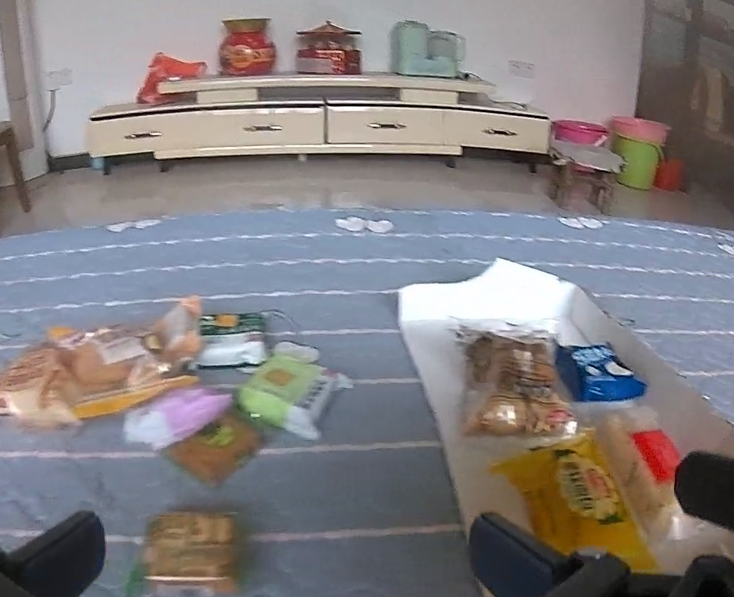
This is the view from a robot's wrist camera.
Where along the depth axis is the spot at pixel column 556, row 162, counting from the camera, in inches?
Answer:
88.0 in
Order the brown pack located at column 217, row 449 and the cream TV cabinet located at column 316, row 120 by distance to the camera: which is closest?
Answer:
the brown pack
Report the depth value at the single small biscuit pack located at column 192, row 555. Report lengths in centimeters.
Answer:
23.3 cm
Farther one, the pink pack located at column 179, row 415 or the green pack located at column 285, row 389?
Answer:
the green pack
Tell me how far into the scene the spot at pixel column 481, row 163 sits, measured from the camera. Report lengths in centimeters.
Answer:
280.0 cm
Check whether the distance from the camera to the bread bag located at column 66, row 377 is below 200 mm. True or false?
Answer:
false
